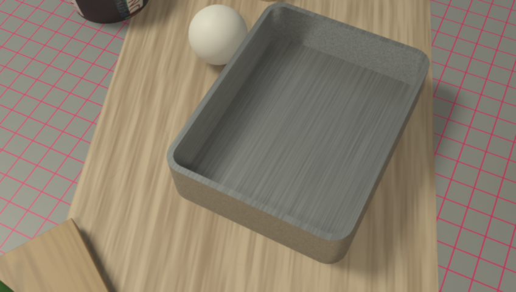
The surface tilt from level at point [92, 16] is 79°.
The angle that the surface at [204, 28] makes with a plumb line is 54°.
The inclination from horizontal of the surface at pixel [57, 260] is 0°.
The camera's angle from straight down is 32°.
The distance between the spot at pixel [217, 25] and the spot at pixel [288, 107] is 75 mm.
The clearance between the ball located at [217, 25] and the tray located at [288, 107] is 4 mm.
